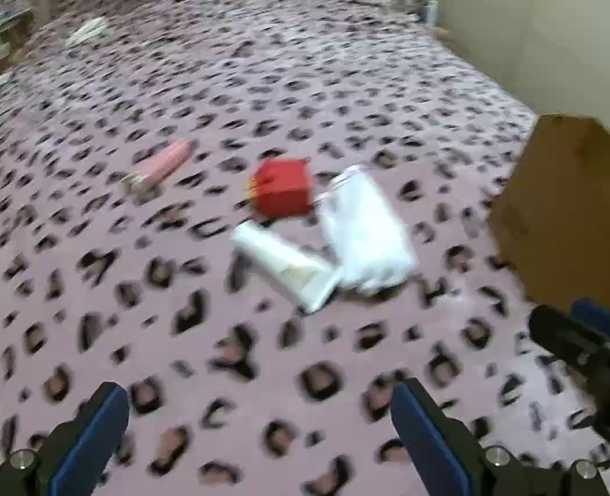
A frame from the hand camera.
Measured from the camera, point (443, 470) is 7cm away.
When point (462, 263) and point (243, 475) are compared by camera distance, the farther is point (462, 263).
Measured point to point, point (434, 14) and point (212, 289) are 195cm apart.
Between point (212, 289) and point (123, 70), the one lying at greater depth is point (123, 70).
